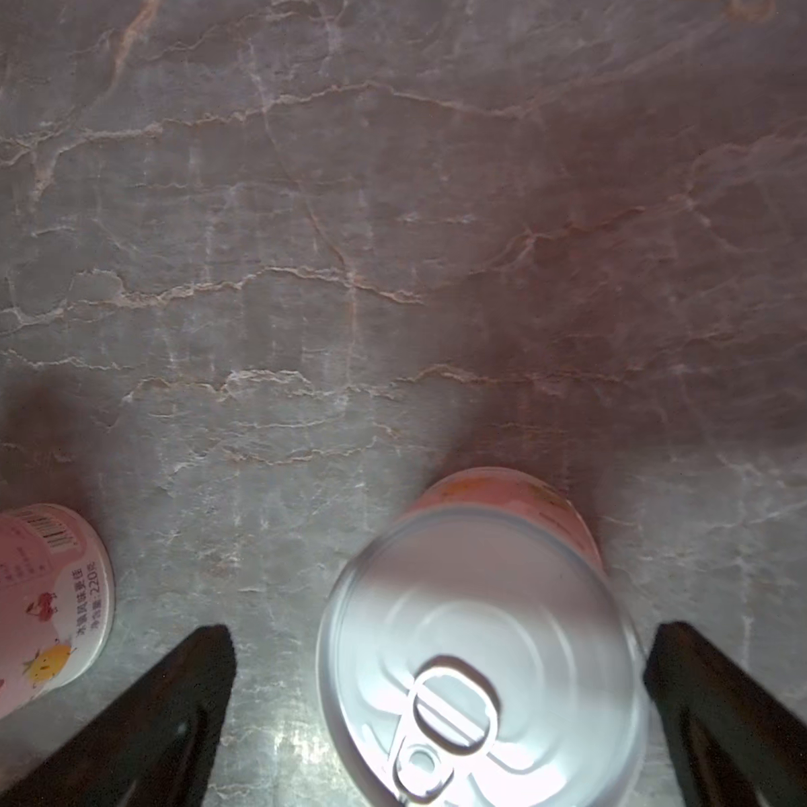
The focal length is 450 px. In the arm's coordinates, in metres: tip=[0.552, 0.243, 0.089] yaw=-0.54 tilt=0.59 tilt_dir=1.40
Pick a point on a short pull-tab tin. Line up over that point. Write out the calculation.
Short pull-tab tin: pixel (426, 758)
Spot straight below the gripper: (446, 634)
Error right in the picture ≈ -0.005 m
Error up in the picture ≈ -0.028 m
Picture right, in the arm's axes = (cos(yaw), sin(yaw)) = (cos(-0.54), sin(-0.54)) = (0.858, -0.514)
Picture up, in the arm's axes = (-sin(yaw), cos(yaw)) = (0.514, 0.858)
Move = error right · picture right + error up · picture up = -0.005 · (0.858, -0.514) + (-0.028) · (0.514, 0.858) = (-0.019, -0.021) m
New position = tip + move = (0.552, 0.243) + (-0.019, -0.021) = (0.533, 0.222) m
Length of the move = √((-0.019)² + (-0.021)²) = 0.028 m
Lined up before moving (within 0.02 m)? 0.028 ≥ 0.02, so no
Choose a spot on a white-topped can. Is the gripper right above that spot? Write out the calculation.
White-topped can: pixel (484, 701)
Spot straight below the gripper: (446, 634)
Error right in the picture ≈ 0.008 m
Error up in the picture ≈ -0.014 m
Picture right, in the arm's axes = (cos(yaw), sin(yaw)) = (cos(-0.54), sin(-0.54)) = (0.858, -0.514)
Picture up, in the arm's axes = (-sin(yaw), cos(yaw)) = (0.514, 0.858)
Move = error right · picture right + error up · picture up = 0.008 · (0.858, -0.514) + (-0.014) · (0.514, 0.858) = (0.000, -0.016) m
New position = tip + move = (0.552, 0.243) + (0.000, -0.016) = (0.552, 0.227) m
Length of the move = √(0.000² + (-0.016)²) = 0.016 m
Lined up (within 0.02 m)? 0.016 < 0.02, so yes
